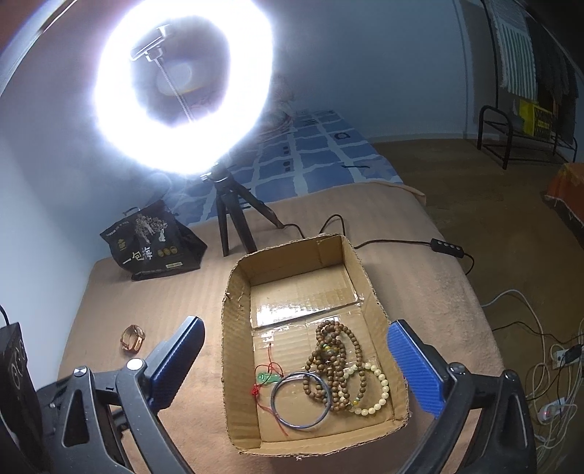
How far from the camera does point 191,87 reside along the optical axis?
0.20 metres

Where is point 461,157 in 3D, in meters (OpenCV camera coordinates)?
(1.145, -0.656, 1.110)

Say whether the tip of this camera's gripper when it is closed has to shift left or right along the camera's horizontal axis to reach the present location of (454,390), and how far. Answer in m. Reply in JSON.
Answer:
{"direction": "right", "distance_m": 0.054}

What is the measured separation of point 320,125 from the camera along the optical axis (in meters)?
0.98

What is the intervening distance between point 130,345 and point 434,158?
1711 millimetres

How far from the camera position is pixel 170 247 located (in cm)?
40.7

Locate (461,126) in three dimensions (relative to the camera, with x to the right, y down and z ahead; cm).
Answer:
(138.3, -105.3, 124.4)

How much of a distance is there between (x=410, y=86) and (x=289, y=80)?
86.1 cm

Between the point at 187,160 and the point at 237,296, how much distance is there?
0.21 metres

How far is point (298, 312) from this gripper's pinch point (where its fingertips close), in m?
0.18

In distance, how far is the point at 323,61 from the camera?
1044 mm

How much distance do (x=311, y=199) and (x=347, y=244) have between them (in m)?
0.23

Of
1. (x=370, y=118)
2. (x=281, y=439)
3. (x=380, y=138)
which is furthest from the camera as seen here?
(x=380, y=138)

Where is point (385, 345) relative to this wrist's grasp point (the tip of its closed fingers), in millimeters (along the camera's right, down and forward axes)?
(97, 63, 85)

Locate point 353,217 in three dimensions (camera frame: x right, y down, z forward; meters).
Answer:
(0.116, -0.070, 0.424)

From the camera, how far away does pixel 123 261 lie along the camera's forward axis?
432 millimetres

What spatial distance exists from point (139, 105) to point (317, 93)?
4.506ft

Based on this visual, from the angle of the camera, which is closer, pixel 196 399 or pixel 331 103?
pixel 196 399

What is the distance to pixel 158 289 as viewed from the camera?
422 mm

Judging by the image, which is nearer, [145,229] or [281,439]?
[281,439]

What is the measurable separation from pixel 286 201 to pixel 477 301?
44.5 cm

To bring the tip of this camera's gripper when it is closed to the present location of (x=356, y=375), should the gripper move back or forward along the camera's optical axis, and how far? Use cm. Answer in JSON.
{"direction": "forward", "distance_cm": 9.7}

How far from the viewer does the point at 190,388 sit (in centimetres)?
25.9

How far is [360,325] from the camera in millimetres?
272

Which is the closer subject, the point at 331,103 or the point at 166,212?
the point at 166,212

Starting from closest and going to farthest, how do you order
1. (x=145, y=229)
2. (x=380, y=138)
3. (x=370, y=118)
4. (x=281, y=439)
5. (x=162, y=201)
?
(x=281, y=439), (x=162, y=201), (x=145, y=229), (x=370, y=118), (x=380, y=138)

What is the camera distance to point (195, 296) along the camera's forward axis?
38.4 cm
